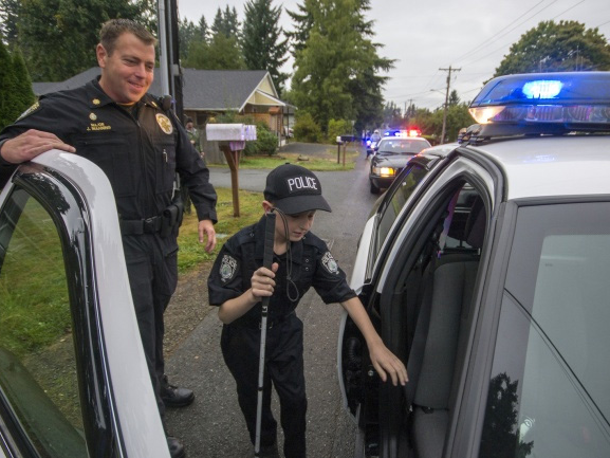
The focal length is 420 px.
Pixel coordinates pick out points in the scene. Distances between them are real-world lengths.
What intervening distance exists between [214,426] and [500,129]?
227cm

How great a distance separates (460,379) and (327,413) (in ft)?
6.25

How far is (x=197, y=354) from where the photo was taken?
3.35 m

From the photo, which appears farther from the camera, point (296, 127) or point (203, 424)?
point (296, 127)

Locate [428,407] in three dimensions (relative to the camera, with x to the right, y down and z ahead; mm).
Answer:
(485, 699, 1637)

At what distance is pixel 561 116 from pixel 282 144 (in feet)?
104

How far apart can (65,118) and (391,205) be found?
218 cm

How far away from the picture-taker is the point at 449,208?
2.44 meters

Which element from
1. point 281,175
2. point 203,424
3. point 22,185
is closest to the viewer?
point 22,185

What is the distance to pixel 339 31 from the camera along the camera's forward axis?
43.0 metres

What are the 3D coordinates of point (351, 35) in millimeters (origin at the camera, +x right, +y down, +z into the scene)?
(4791, -19826, 43143)

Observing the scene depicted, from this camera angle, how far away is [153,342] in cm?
212

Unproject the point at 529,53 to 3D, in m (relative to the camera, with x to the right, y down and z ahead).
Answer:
(17.85, -13.97, 33.03)

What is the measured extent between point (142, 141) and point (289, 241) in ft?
3.08

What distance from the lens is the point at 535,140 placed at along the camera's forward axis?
1633 mm

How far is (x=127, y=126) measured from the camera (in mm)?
2060

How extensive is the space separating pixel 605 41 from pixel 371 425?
31340 mm

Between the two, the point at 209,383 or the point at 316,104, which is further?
the point at 316,104

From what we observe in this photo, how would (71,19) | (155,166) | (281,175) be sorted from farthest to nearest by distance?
(71,19), (155,166), (281,175)

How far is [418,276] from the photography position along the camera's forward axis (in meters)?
2.28

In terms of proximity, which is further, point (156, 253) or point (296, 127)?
point (296, 127)

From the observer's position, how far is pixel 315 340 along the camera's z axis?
3.60 meters

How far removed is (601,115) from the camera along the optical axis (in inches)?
62.5
